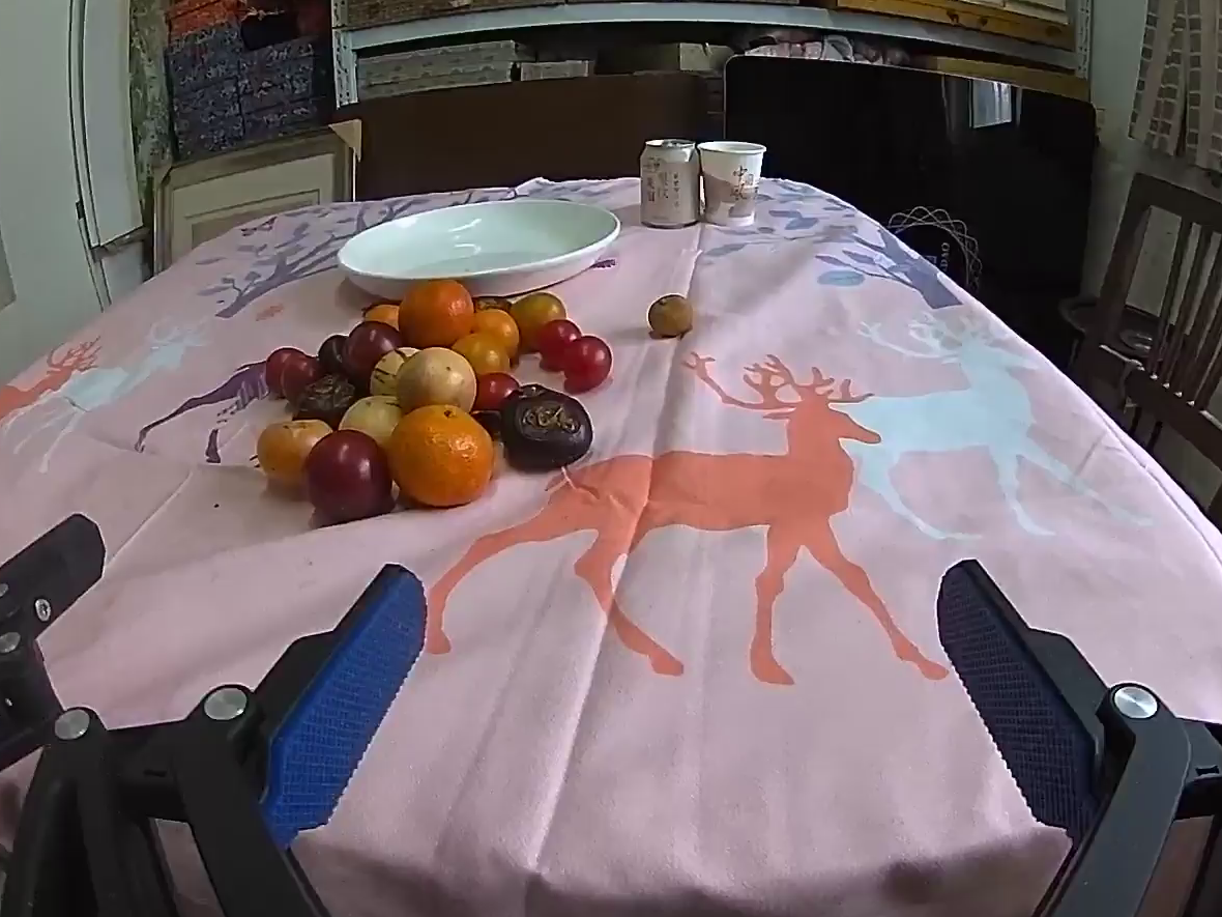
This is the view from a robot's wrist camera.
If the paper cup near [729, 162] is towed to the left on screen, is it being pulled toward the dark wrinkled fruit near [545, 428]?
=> yes
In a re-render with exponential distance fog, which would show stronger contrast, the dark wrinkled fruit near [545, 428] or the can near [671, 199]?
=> the dark wrinkled fruit
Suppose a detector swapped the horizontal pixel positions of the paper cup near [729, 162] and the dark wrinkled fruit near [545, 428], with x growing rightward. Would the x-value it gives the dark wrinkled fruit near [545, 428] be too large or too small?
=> too large
